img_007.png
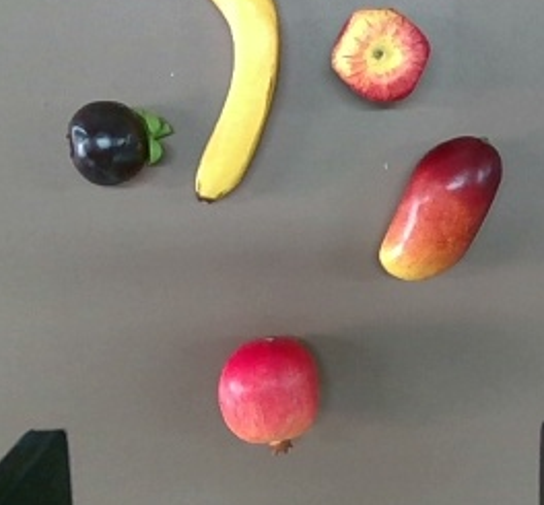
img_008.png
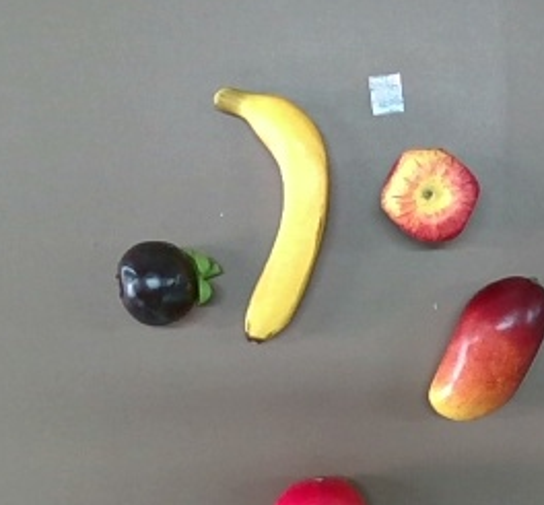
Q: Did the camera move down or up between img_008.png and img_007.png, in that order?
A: down
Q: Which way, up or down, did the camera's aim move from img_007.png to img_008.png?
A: up
